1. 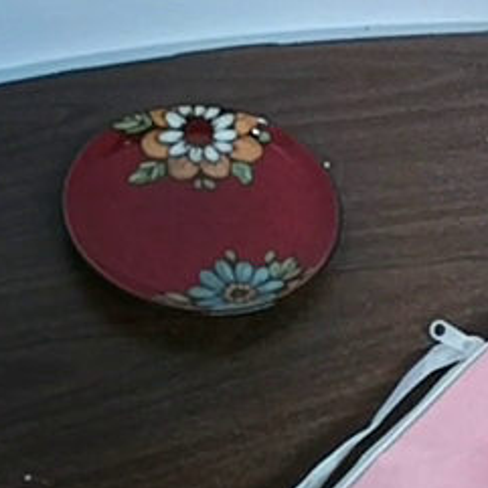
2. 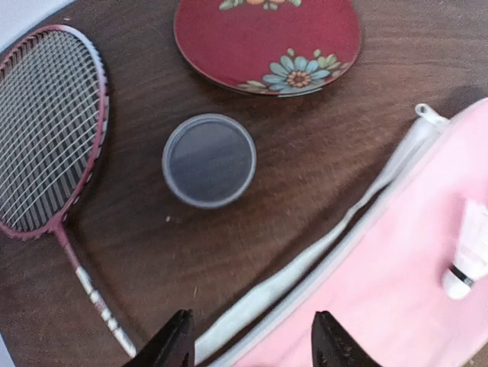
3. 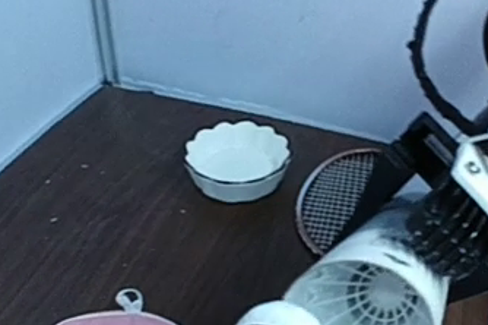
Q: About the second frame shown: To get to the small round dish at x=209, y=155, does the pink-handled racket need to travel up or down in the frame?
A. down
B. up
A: A
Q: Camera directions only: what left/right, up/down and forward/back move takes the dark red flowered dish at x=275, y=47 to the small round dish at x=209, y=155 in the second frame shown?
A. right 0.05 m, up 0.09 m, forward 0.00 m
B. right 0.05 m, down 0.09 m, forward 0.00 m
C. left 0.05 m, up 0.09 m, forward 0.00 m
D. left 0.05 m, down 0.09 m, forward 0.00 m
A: D
